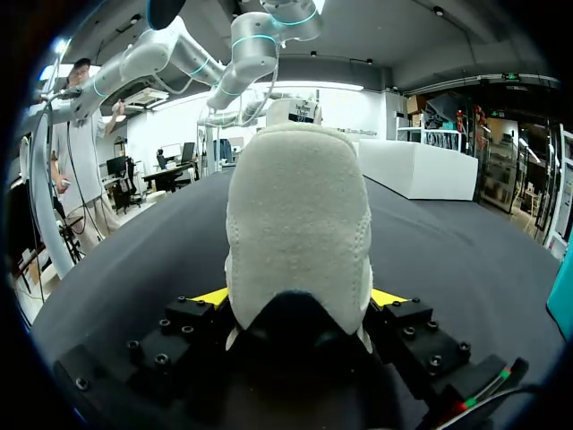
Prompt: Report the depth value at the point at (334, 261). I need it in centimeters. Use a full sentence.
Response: The z-distance from the camera to the point at (334, 261) is 7 cm.

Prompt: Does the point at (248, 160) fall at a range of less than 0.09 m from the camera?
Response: Yes

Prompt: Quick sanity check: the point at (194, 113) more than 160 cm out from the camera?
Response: Yes

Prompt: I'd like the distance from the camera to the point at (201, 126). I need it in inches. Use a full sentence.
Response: The camera sees the point at (201, 126) at a depth of 63 in.

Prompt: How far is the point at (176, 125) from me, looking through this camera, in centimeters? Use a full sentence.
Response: Seen from the camera, the point at (176, 125) lies at a depth of 389 cm.

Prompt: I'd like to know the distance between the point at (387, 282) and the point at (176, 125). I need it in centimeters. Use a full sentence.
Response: The 3D distance between the point at (387, 282) and the point at (176, 125) comes to 576 cm.

